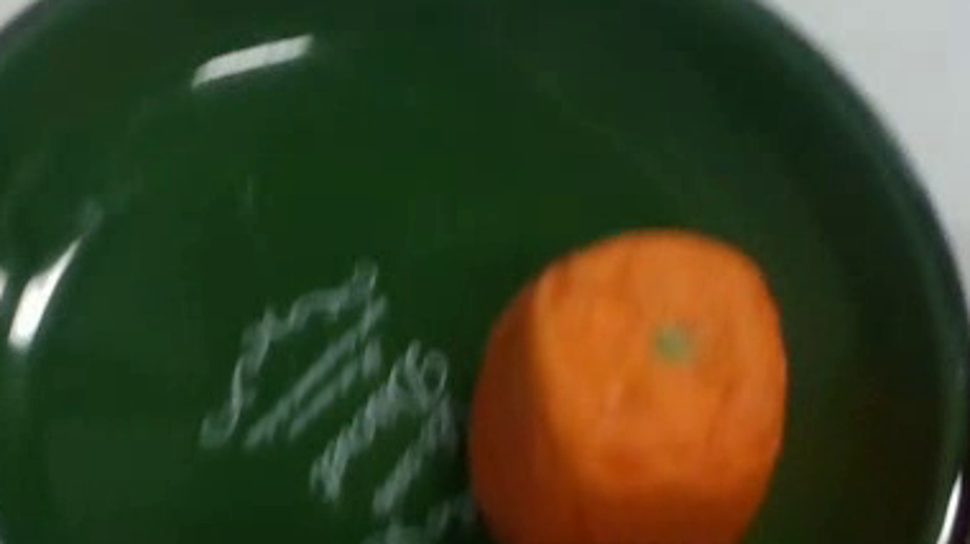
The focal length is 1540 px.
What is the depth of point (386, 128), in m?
0.343
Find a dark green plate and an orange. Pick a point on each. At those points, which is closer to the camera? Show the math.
Dark green plate: at (187, 259), depth ≈ 33.3 cm
Orange: at (631, 389), depth ≈ 26.9 cm
Comparison: 26.9 < 33.3
Closer to the camera: orange
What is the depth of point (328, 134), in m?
0.343
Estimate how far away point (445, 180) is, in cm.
34.0
